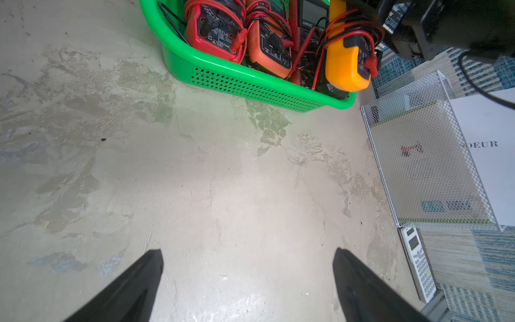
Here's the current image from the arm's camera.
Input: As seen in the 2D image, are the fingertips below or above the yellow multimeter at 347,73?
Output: below
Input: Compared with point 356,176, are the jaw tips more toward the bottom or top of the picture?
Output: bottom
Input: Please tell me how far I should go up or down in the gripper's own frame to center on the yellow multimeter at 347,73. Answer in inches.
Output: 3.0 in up
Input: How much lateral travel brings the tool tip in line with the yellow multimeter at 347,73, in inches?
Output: 4.1 in right
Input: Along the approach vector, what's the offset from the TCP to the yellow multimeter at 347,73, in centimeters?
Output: 14.2 cm
